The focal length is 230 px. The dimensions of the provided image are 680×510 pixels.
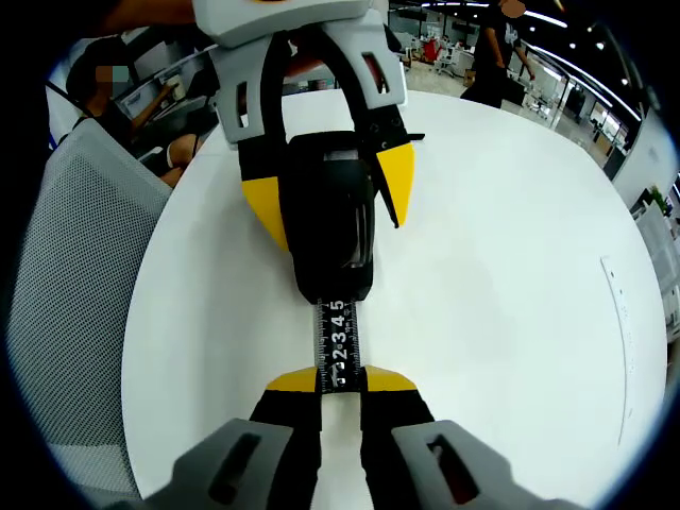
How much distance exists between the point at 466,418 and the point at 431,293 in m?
0.090

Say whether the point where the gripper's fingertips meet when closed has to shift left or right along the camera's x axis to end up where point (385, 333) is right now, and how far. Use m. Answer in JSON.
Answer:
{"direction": "right", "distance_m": 0.022}

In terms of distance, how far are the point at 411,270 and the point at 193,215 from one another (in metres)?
0.214

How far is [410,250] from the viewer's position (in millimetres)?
162

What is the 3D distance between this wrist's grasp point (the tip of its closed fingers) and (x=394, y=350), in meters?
0.029

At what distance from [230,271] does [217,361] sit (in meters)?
0.069

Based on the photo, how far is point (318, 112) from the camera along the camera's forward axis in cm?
29.4

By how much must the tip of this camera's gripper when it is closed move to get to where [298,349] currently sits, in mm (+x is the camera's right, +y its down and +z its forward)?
(-32, -9, 4)

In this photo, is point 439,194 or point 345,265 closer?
point 345,265

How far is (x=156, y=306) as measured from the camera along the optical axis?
142 millimetres

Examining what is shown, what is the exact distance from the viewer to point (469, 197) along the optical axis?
0.190 metres

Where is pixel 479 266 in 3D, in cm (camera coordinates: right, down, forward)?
(10.7, 0.2, 15.3)

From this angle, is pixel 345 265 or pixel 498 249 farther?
pixel 498 249

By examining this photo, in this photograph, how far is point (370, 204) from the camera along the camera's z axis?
3.89 inches

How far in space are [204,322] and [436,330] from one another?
0.161m

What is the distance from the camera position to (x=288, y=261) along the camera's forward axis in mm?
160

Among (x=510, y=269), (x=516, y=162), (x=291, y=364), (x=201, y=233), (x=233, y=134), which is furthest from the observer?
(x=516, y=162)

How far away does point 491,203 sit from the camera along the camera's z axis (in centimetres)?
18.7

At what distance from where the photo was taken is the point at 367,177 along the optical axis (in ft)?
0.313

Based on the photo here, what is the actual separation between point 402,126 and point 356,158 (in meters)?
0.032

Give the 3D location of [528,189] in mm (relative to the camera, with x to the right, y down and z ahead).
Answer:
(237, -94, 203)

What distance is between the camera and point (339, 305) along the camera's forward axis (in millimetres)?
128

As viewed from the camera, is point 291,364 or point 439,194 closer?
point 291,364

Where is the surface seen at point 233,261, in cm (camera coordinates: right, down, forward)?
(-8.7, -0.1, 16.2)

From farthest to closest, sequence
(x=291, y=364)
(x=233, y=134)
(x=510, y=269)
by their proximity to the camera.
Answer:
(x=510, y=269), (x=291, y=364), (x=233, y=134)

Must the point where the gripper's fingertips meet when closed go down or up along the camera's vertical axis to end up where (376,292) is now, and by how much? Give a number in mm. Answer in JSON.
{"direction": "up", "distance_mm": 42}
